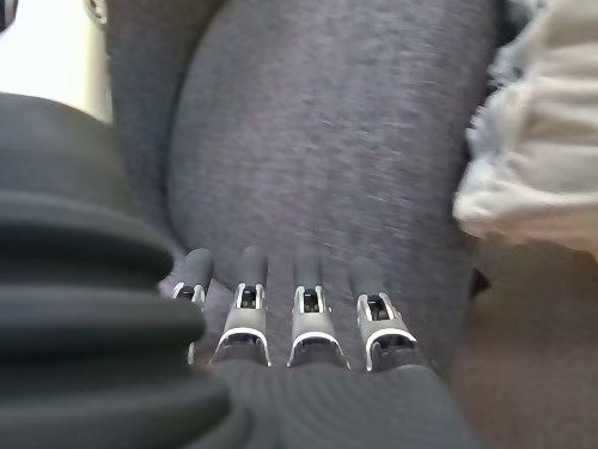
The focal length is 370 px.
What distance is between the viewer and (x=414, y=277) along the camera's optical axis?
33.3 centimetres

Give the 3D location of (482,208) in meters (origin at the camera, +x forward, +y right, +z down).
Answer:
(0.299, 0.138, -0.014)

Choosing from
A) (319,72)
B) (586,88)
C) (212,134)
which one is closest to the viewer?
(586,88)

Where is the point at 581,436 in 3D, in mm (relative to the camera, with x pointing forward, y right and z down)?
(550, 359, 267)

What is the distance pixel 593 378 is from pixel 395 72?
49.0 centimetres

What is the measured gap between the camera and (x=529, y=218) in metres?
0.297

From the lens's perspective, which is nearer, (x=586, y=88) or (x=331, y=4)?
(x=586, y=88)

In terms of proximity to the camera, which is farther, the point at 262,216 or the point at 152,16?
the point at 152,16

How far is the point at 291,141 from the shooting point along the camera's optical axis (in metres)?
0.401

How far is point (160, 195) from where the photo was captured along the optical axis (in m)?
0.681

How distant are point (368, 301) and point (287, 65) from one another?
1.216ft

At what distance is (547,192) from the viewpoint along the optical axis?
286mm

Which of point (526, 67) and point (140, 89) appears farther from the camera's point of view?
point (140, 89)

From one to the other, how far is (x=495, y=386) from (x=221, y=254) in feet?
1.520

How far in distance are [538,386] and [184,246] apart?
0.544 meters

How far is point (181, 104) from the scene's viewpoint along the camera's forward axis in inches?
27.44

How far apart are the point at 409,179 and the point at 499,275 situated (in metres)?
0.398

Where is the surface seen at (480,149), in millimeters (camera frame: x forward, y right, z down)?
(315, 146, -63)

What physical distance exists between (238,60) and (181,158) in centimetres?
21.4

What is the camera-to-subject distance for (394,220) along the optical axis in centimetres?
31.9

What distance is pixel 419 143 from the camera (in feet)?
1.049

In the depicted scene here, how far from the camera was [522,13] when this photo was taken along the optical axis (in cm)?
32.2

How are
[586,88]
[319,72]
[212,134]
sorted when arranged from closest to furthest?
[586,88] → [319,72] → [212,134]
